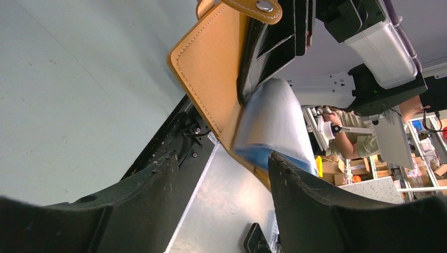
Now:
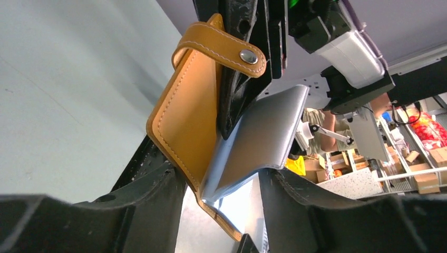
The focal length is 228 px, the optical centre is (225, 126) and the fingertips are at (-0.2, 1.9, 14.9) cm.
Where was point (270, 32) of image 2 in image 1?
[297, 6]
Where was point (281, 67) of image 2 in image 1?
[305, 43]
